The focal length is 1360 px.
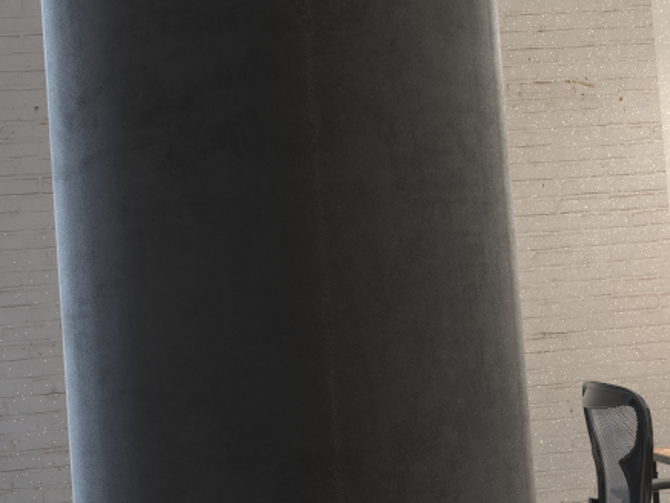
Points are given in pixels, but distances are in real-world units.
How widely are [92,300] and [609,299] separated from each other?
4.91m

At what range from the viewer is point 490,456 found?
4.64 ft

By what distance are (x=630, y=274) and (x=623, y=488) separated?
1704 mm

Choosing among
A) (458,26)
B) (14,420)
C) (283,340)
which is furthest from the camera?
(14,420)

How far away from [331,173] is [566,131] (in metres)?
4.90

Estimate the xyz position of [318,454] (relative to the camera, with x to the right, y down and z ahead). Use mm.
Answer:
(-15, 197, 1326)

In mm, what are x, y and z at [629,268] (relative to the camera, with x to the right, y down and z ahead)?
(1326, 76, 6124)

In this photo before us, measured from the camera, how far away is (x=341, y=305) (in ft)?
4.38

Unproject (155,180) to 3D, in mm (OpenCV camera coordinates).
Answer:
(-179, -71, 1363)

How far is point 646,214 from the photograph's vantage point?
20.2ft

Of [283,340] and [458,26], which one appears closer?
[283,340]

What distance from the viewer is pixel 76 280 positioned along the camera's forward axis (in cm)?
145

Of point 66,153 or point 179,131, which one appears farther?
point 66,153

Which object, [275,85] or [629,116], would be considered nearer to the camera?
[275,85]

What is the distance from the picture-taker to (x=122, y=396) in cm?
139

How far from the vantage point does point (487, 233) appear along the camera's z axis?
144 centimetres

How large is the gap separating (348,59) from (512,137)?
15.7 feet

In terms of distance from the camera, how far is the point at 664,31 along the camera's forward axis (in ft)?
20.3

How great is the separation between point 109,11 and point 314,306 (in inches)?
14.6

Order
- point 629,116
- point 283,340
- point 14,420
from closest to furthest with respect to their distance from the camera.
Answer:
point 283,340 → point 14,420 → point 629,116

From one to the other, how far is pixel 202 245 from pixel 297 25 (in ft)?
0.77

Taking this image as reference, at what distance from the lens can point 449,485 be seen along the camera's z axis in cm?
137

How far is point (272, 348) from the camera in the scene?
1.33 m
